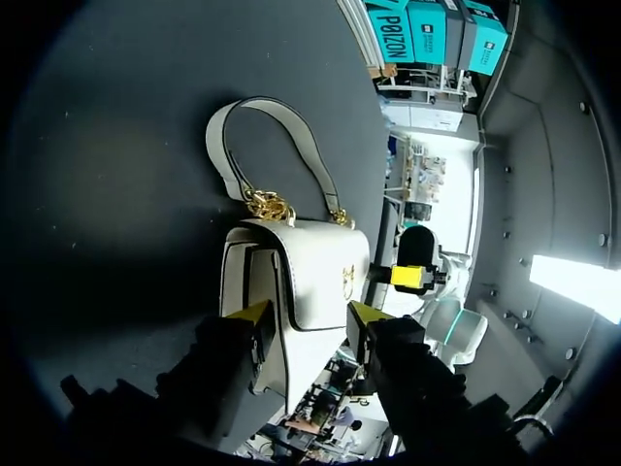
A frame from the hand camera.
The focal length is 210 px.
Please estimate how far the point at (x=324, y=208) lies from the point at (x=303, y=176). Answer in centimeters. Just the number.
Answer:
6.7
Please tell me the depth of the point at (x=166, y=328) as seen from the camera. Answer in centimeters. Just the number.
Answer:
8.5
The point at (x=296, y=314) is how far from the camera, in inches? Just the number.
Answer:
4.1
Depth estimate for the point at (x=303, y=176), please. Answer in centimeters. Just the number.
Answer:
19.5
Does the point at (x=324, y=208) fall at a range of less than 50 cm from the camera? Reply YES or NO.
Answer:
YES.
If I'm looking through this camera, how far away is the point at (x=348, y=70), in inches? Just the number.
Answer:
10.5
